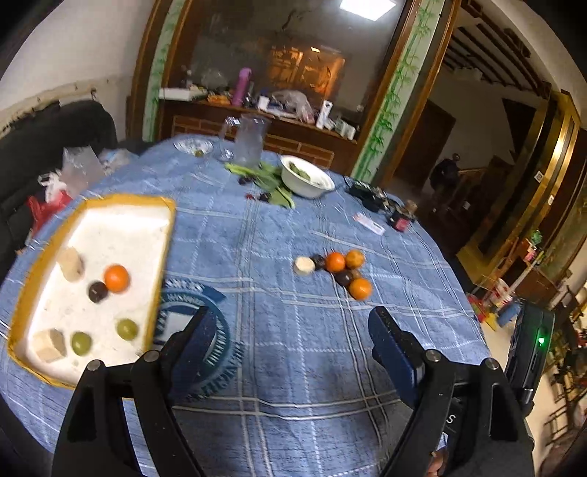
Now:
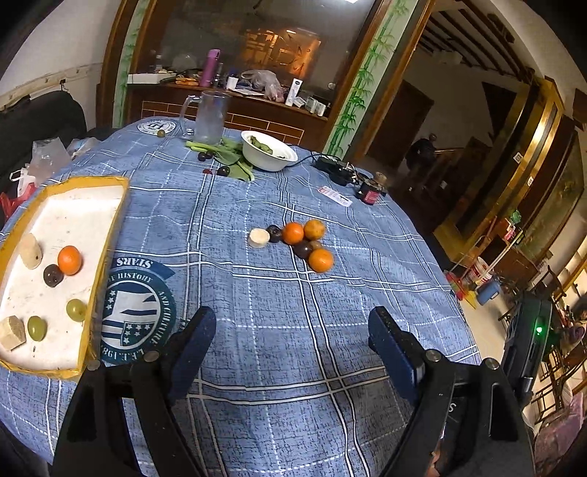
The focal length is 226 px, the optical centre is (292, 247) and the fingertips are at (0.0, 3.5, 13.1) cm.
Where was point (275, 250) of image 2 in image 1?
[318, 278]
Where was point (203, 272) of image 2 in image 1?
[256, 298]
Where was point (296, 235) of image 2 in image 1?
[338, 264]
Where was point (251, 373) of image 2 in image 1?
[300, 392]
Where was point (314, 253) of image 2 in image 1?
[355, 282]
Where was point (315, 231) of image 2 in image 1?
[356, 261]
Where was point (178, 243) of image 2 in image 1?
[229, 268]
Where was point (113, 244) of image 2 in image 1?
[162, 265]
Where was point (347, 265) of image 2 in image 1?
[382, 293]
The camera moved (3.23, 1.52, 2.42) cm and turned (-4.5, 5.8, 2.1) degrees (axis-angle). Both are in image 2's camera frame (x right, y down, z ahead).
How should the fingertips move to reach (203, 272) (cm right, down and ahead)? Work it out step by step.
In image 1: (256, 298)
Lens distortion: too large to triangulate
Estimated depth: about 25.2 cm
Right of the camera: about -10.5 cm
Down from the camera: about 3.0 cm
From the fingertips = (right, down, depth) - fingertips = (-10.5, 3.0, 25.2) - (0.0, 3.5, 13.1) = (-10.5, -0.5, 12.1) cm
Between the fingers? no
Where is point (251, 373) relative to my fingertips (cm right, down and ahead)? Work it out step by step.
In image 1: (300, 392)
Lens distortion: too large to triangulate
Estimated depth: about 19.0 cm
Right of the camera: about -3.9 cm
Down from the camera: about 12.1 cm
From the fingertips = (right, down, depth) - fingertips = (-3.9, 12.1, 19.0) - (0.0, 3.5, 13.1) = (-3.9, 8.6, 5.9) cm
Between the fingers? no
